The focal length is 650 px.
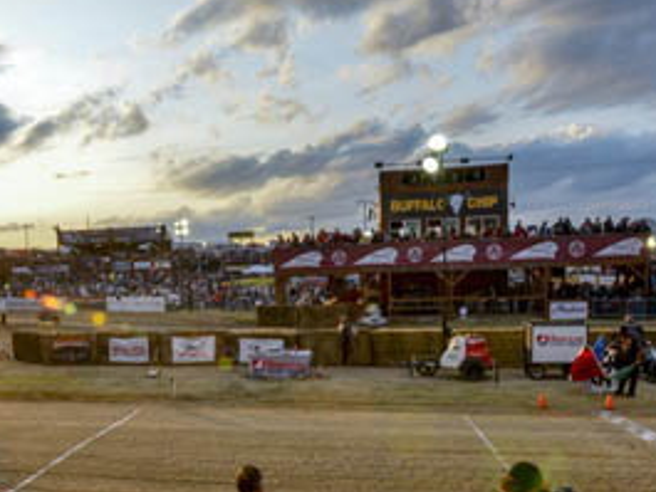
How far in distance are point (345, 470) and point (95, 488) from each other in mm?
4589

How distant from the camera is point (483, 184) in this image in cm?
5020

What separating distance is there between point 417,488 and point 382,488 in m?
0.58

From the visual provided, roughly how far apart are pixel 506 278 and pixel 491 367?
2521 cm

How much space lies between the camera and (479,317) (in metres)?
43.3

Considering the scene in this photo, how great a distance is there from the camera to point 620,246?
41.6 m

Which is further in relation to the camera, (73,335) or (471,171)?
(471,171)

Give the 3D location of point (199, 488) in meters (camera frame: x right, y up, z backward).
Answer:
(-2.16, -4.15, -10.59)

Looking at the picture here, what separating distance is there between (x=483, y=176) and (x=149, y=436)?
39839 mm

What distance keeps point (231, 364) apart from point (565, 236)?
23259mm

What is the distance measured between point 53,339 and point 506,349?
17869mm

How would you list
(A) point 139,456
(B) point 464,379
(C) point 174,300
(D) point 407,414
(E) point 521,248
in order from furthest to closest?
(C) point 174,300 → (E) point 521,248 → (B) point 464,379 → (D) point 407,414 → (A) point 139,456

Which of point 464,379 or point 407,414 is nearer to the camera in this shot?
point 407,414

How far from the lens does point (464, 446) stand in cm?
1419

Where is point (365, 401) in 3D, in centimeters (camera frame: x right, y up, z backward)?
(97, -450, -1900)

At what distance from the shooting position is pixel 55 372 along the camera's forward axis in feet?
78.2

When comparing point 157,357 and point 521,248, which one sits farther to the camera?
point 521,248

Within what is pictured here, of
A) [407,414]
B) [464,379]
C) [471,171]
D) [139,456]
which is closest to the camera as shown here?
[139,456]

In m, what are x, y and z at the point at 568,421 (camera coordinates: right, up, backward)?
(5.56, -4.36, -17.18)

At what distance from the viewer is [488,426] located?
16.3 m

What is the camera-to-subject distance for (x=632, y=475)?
12.6m

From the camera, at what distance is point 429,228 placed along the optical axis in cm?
4927

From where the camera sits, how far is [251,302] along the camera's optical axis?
61.0 metres
